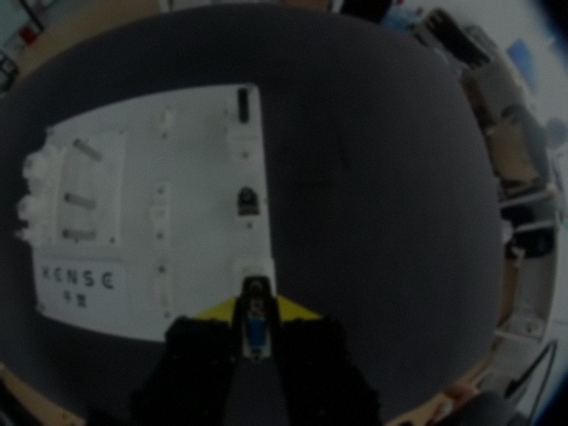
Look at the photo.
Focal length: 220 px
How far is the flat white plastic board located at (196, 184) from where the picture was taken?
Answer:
7.2 inches
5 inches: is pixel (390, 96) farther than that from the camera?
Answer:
yes
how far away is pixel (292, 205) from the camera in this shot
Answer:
8.0 inches
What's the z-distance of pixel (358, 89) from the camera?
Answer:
9.5 inches
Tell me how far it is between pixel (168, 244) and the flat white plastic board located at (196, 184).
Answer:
2.3 inches
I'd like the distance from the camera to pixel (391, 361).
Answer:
7.9 inches
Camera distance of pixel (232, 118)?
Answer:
6.9 inches
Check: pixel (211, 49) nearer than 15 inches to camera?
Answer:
yes
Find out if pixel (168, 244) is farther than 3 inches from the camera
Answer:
yes
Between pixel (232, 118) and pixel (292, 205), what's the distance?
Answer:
3.7 inches
